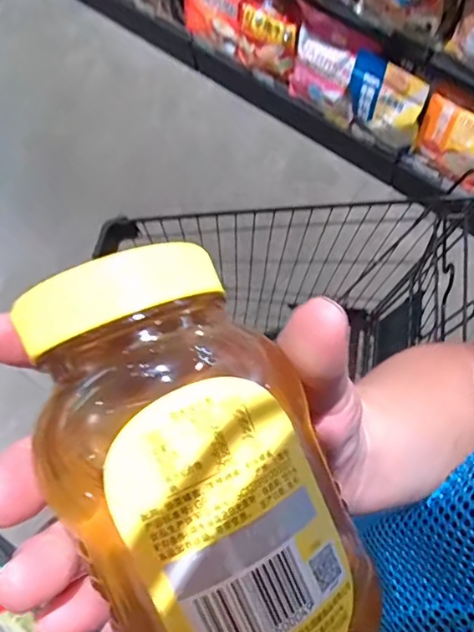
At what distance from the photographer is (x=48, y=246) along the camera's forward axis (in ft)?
5.939

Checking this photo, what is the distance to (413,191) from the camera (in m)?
1.647

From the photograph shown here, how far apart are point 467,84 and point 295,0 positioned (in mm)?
577

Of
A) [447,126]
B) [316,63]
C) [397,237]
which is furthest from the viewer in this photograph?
[316,63]

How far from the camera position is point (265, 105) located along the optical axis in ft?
6.197

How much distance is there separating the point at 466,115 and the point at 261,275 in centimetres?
82.9

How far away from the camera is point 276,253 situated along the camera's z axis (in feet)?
3.166

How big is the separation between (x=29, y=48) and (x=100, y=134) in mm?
429

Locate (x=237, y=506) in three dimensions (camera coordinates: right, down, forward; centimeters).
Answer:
(0.1, 5.0, 12.9)

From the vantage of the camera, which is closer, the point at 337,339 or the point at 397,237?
the point at 337,339

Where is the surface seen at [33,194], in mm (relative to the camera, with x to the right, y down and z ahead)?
(-651, -383, 1870)

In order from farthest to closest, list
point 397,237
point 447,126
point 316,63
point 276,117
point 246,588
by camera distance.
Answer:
1. point 276,117
2. point 316,63
3. point 447,126
4. point 397,237
5. point 246,588

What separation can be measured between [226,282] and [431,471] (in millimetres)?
770

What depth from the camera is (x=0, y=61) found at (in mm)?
2055

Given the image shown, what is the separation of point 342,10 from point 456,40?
1.118 feet

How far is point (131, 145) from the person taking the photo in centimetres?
191.0

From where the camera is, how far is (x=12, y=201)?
1.861 meters

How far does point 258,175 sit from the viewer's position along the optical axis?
6.271 feet

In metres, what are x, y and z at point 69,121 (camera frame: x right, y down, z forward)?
(-0.542, -0.641, 1.931)

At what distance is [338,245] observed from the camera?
932 mm

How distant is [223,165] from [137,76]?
1.307 feet

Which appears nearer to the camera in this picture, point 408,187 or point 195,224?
point 195,224

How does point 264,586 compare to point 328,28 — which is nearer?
point 264,586
